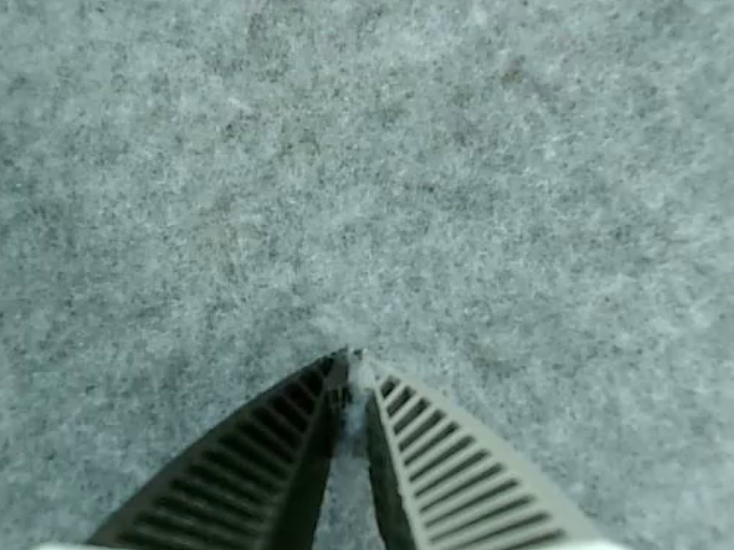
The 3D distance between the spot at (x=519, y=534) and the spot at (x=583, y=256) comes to 0.060 m.
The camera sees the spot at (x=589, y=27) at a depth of 0.124 m.
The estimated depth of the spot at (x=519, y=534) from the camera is 0.079 m.
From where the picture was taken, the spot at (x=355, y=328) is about 0.131 m away.
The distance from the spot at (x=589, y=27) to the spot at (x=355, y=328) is 0.072 m.
